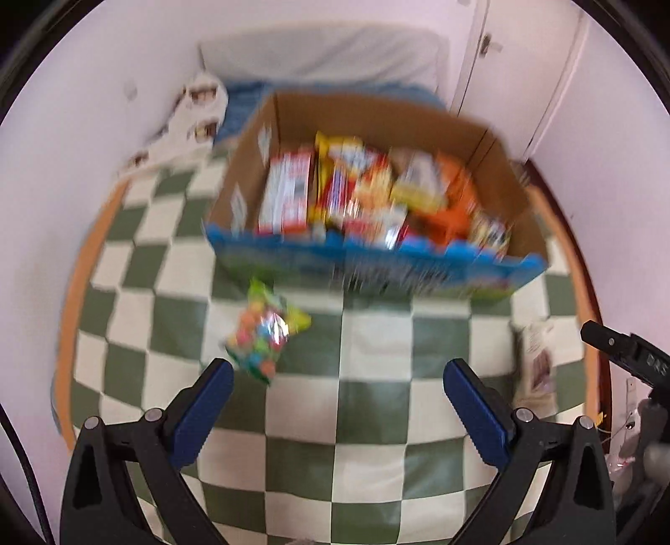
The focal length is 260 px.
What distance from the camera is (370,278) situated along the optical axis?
0.249 metres

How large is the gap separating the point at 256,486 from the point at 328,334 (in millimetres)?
194

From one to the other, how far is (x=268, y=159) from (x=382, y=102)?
176 mm

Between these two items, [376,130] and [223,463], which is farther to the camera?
[376,130]

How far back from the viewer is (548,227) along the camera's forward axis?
1.191 ft

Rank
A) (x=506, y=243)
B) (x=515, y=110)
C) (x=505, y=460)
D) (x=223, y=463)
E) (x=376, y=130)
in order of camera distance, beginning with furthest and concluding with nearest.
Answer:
(x=515, y=110)
(x=376, y=130)
(x=506, y=243)
(x=223, y=463)
(x=505, y=460)

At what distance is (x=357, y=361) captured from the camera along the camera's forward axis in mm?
263

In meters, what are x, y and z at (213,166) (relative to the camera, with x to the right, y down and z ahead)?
(-0.193, -0.180, 0.333)

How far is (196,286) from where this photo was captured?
0.871 feet

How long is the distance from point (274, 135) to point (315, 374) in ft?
1.052

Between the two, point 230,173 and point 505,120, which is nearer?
point 230,173

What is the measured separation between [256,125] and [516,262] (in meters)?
0.316

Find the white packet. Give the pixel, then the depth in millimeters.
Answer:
[536,365], 234 millimeters

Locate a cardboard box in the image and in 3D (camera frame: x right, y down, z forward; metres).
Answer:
(498, 168), at (0.232, -0.167, 0.294)

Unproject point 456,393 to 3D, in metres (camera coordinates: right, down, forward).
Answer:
(0.049, 0.046, 0.093)

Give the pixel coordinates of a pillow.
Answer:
(318, 55)

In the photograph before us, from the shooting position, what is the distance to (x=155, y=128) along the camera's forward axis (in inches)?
33.38

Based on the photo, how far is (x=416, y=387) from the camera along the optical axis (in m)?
0.255

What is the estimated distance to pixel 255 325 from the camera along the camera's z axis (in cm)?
25.7

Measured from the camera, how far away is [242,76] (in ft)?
3.702
